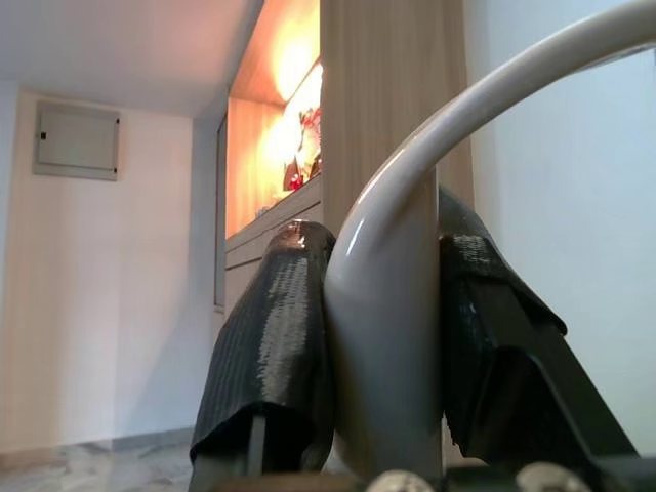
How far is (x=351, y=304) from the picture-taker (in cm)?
6.5

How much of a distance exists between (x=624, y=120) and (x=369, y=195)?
920 millimetres

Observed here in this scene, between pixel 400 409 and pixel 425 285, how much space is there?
2.1cm

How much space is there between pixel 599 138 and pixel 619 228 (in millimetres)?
179

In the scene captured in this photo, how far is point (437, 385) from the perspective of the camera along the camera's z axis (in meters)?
0.07

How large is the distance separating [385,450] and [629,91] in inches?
36.96

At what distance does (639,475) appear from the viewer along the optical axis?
65 mm

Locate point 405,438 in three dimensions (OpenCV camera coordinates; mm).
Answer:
(13, 32, 68)

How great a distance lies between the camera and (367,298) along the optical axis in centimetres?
6.5

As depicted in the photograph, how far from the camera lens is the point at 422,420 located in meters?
0.07

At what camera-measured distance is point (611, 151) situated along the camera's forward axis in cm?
78.5

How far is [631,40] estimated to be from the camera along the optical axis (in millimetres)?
82

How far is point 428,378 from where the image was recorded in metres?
0.07

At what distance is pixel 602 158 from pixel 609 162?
0.051ft

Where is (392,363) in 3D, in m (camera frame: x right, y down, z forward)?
(0.010, 0.020, 0.066)

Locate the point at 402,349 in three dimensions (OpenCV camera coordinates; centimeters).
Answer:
(1.2, 1.7, 6.6)

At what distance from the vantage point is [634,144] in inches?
29.79

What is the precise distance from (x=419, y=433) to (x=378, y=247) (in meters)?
0.03
